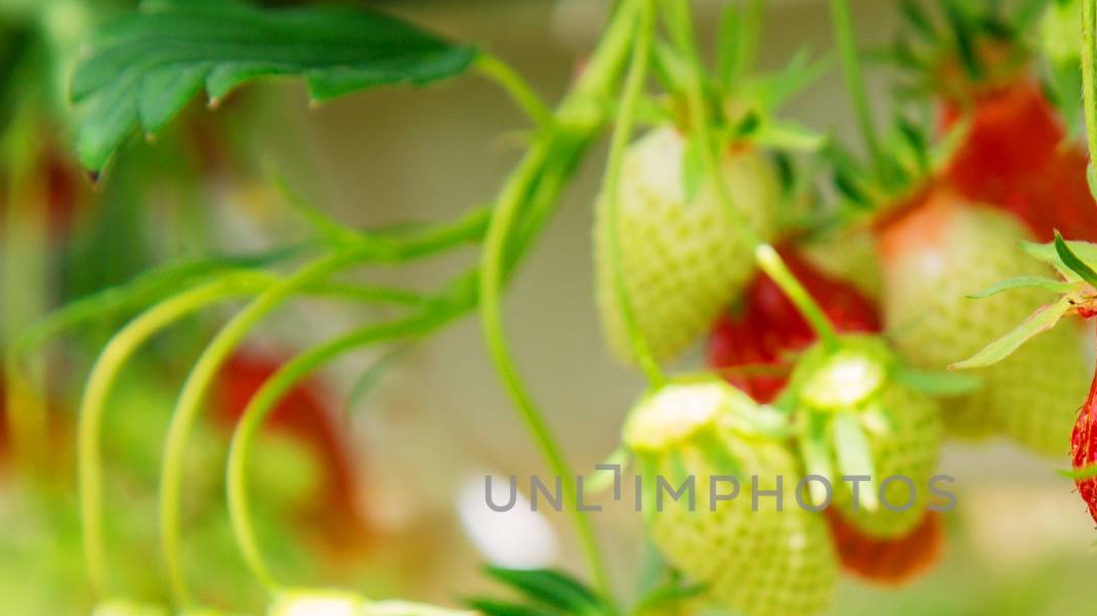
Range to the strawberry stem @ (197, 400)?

around 337 millimetres

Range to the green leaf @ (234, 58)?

around 320 millimetres

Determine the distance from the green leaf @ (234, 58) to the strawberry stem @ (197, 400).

around 46 millimetres

